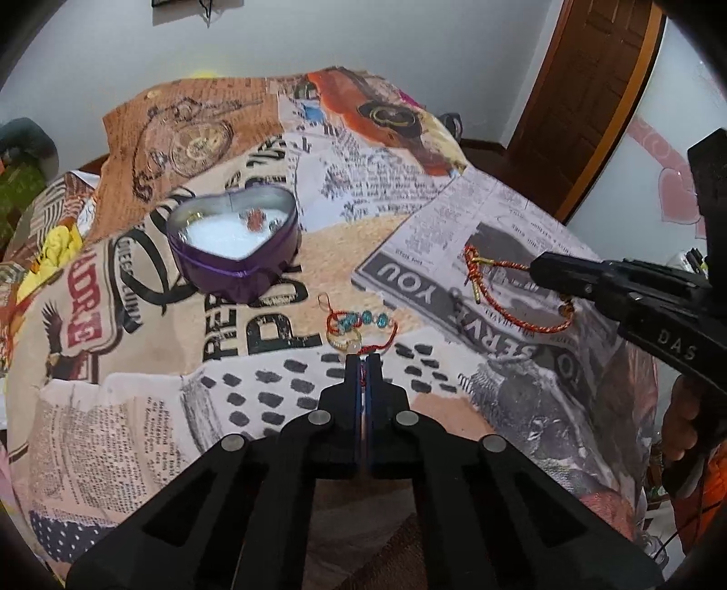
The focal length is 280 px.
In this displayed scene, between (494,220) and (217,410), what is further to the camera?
(494,220)

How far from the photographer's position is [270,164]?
25.8 centimetres

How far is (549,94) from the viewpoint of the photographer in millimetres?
1213

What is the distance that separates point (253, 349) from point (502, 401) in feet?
0.451

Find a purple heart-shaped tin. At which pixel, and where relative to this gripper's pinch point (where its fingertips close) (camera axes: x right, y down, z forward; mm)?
(236,267), offset (-72, -49, 15)

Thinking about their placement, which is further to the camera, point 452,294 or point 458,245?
point 458,245

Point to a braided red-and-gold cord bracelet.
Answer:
(517, 313)

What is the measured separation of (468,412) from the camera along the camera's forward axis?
0.125 metres

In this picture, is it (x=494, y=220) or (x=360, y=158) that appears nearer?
(x=494, y=220)

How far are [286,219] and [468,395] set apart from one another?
15.5 cm

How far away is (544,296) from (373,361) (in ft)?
0.511

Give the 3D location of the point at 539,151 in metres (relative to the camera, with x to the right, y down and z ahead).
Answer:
(1.232, -0.992, 1.506)

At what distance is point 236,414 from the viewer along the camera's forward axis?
4.50 inches

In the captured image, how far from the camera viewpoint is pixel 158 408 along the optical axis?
0.365ft

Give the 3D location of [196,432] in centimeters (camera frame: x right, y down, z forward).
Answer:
(-8.4, 7.0, 10.7)

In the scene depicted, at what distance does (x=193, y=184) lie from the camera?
10.31 inches

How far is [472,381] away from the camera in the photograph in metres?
0.143

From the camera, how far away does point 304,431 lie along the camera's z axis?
0.073 meters
